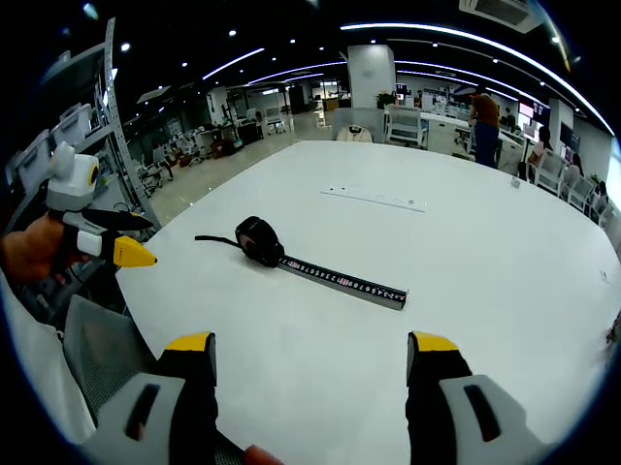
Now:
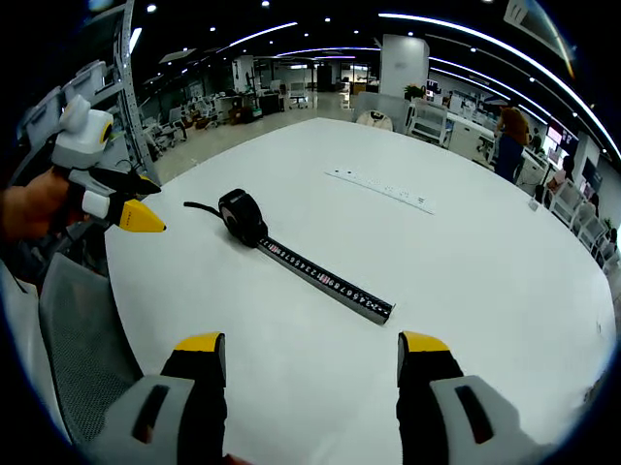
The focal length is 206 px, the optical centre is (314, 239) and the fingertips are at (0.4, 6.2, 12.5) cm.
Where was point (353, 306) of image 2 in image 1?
[372, 299]
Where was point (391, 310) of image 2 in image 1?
[406, 295]
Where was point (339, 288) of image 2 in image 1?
[358, 286]
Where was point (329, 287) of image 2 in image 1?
[349, 287]
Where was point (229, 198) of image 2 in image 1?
[246, 225]
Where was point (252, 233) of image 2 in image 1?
[272, 254]
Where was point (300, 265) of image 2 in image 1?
[320, 274]
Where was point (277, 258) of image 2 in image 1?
[297, 272]
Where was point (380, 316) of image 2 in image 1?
[397, 303]
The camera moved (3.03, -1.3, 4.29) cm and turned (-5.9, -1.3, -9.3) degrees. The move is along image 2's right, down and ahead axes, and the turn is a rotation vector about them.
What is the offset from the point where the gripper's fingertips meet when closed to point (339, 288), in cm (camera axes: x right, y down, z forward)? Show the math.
Match in image 1: (358, 286)
Lens distortion: too large to triangulate
Depth ~ 26.6 cm
Right of the camera ~ 3.3 cm
Down from the camera ~ 6.5 cm
From the fingertips = (right, down, depth) - fingertips = (3.3, 6.5, 26.6) - (0.4, 6.2, 12.5) = (2.9, 0.3, 14.1) cm
Would closing now pinch that exact spot? no
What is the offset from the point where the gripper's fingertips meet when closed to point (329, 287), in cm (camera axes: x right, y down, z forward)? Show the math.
Match in image 1: (349, 287)
Lens distortion: small
With the camera's turn undone = (349, 287) rotated by (5.9, 1.3, 9.3) degrees = (347, 271)
Parallax in x = 347 - 329 = 18 px
Pixels from centre = 347 - 314 = 33 px
Depth = (focal length * move right - pixels from centre * move ahead) / parallax = (206 * 3.03 - 33 * 4.29) / 18 = (624.18 - 141.57) / 18 = 482.61 / 18 = 26.8 cm
Right of the camera ~ 2.0 cm
Down from the camera ~ 6.4 cm
From the fingertips = (right, down, depth) - fingertips = (2.0, 6.4, 26.8) - (0.4, 6.2, 12.5) = (1.6, 0.2, 14.3) cm
Would closing now pinch that exact spot? no
